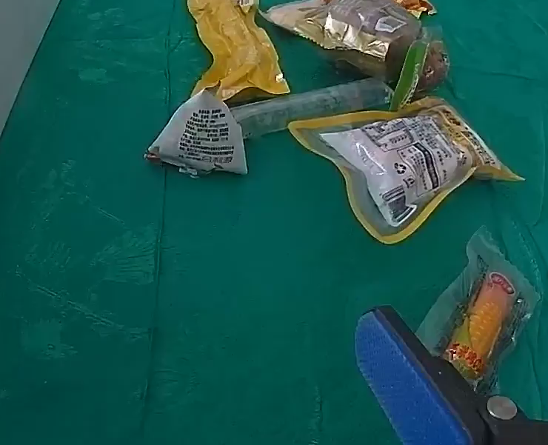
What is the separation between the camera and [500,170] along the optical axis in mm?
284

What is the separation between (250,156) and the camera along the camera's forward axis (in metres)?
0.271

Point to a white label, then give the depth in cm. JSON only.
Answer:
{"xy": [406, 161], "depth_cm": 25.9}

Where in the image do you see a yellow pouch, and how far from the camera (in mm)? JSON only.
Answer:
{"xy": [236, 43], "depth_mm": 313}

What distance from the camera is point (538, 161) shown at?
0.326m

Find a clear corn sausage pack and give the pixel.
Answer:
(483, 313)

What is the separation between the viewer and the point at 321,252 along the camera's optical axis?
239 millimetres

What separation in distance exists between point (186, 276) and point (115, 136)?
10.5cm

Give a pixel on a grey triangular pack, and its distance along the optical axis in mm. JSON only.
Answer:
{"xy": [204, 137], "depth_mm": 233}

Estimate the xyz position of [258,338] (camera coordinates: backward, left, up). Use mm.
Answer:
(-204, 5, -53)

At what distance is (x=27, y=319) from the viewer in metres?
0.183

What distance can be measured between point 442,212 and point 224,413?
17.5 centimetres

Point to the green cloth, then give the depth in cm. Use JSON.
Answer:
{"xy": [125, 261], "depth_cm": 21.3}

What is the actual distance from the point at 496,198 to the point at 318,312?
0.161 m

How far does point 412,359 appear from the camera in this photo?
3.71 inches

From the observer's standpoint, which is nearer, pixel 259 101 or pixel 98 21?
pixel 259 101

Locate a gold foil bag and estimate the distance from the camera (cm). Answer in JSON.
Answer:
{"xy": [358, 24], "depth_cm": 29.6}

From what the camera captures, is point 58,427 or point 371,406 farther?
point 371,406

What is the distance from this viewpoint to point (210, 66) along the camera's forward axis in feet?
0.953

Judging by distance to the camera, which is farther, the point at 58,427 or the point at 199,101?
the point at 199,101

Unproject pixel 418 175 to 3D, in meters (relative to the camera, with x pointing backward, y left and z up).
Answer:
(-0.257, -0.085, 0.025)

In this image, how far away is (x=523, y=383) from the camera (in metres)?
0.211

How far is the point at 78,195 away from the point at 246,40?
0.167 metres
